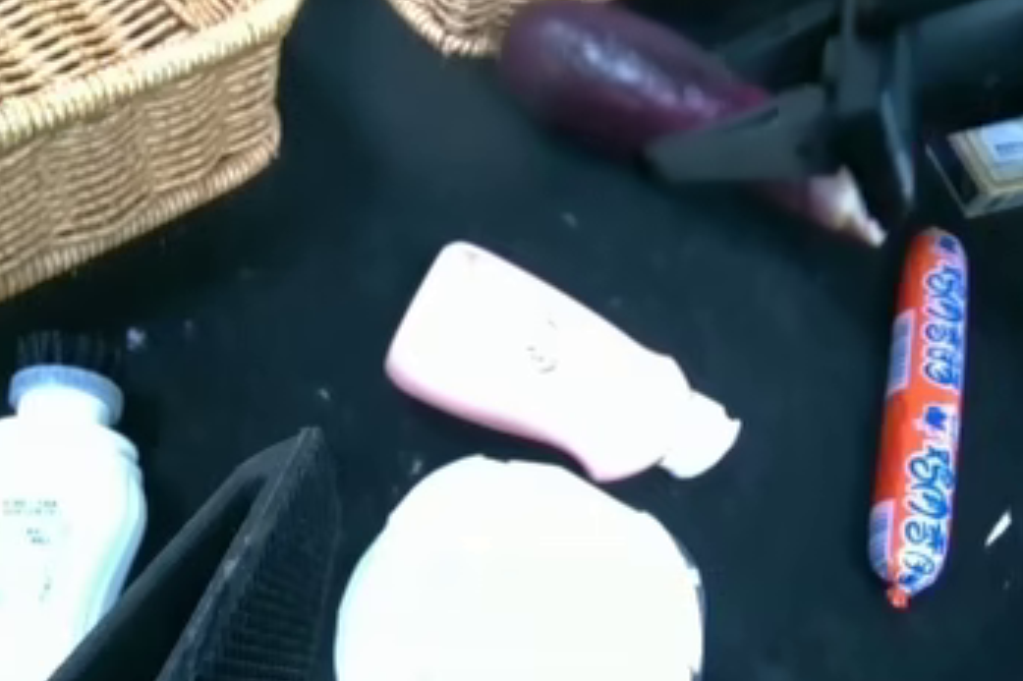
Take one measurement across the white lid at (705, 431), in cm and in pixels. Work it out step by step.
Physical span: about 2.7 cm
Endpoints: (687, 477), (716, 406)
Span in the image = sqrt((716 - 687)^2 + (477 - 406)^2) = 77 px
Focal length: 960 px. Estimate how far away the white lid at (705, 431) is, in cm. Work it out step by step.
Distance = focal length * physical span / span in the image = 960 * 2.7 / 77 = 33.7 cm
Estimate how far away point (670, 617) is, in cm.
27.3
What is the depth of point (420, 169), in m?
0.345
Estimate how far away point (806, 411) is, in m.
0.365
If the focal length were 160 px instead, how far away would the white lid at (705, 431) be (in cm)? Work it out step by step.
Distance = focal length * physical span / span in the image = 160 * 2.7 / 77 = 5.6 cm
